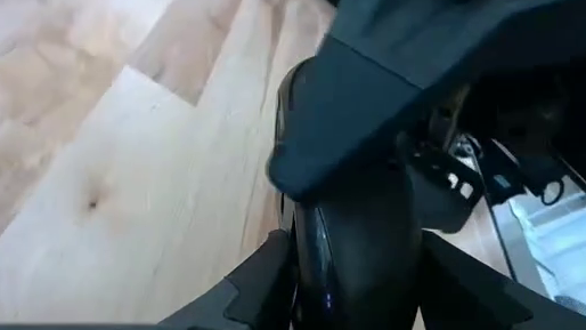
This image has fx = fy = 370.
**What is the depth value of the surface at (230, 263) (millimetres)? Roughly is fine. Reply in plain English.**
In camera coordinates, the surface at (230, 263) has a depth of 188mm.

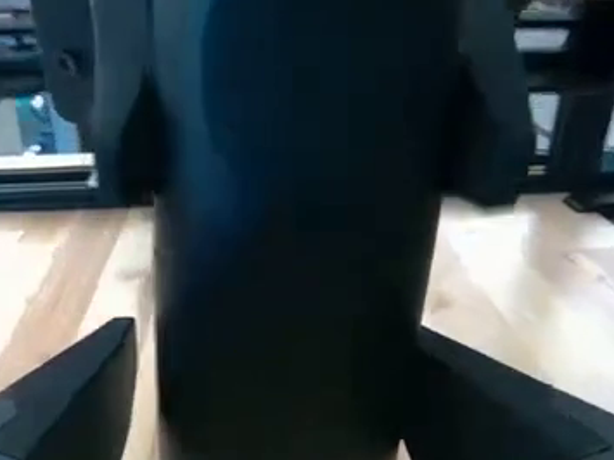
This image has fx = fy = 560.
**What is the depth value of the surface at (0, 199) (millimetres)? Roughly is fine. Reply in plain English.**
In camera coordinates, the surface at (0, 199) has a depth of 501mm.

